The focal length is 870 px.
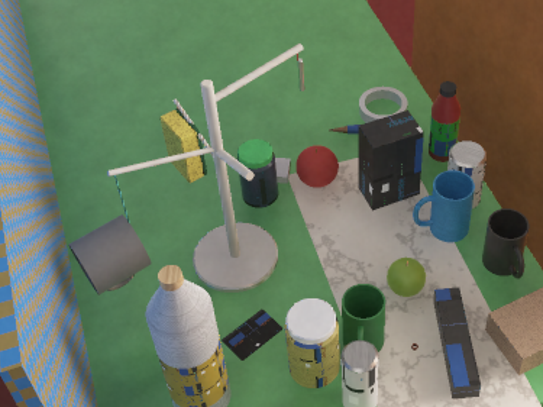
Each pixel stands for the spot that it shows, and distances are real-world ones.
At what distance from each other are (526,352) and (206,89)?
0.62 metres

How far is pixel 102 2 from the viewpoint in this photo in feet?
6.80

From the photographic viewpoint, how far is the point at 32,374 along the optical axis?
2.892 feet

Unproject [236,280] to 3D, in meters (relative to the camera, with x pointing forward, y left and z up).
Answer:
(1.498, 0.057, -0.128)

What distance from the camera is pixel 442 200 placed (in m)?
1.46

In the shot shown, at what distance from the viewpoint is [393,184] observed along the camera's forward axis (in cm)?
155.9

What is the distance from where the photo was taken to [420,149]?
1517mm

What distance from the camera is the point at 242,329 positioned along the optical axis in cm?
144.8

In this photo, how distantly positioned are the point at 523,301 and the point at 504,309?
35mm

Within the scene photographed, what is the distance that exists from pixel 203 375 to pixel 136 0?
110.2 centimetres

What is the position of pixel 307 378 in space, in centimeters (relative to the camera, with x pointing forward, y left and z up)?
(134.1, -5.6, -26.4)

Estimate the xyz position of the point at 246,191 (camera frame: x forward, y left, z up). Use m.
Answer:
(1.588, 0.043, 0.021)

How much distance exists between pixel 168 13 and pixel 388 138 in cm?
76.8

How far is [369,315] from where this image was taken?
1.41 meters

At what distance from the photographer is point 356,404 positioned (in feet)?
4.26

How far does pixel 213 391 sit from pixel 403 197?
1.712ft

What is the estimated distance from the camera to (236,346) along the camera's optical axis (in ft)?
4.68
